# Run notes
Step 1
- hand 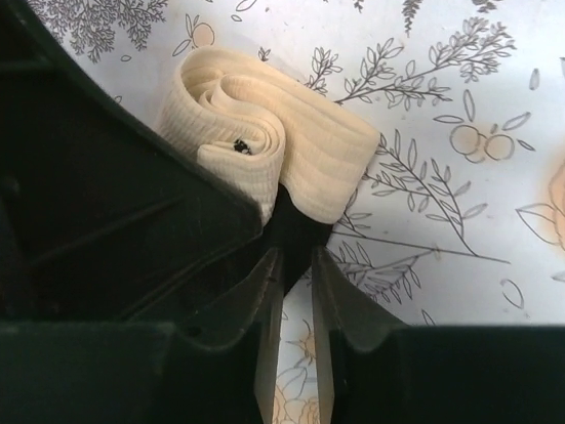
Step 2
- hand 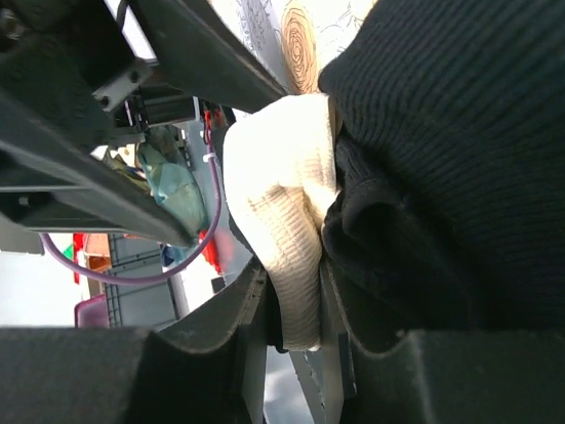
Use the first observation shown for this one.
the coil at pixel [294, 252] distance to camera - 15.9 cm
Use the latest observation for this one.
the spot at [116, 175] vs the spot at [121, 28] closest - The spot at [116, 175]
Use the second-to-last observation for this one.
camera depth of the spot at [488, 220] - 12.9 cm
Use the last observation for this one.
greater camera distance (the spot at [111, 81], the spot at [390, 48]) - The spot at [111, 81]
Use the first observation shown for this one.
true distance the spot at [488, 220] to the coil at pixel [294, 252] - 7.1 cm
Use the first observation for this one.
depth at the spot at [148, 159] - 10.9 cm
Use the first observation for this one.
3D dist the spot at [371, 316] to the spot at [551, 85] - 8.9 cm
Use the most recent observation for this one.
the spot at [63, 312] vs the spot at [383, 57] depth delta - 284.6 cm
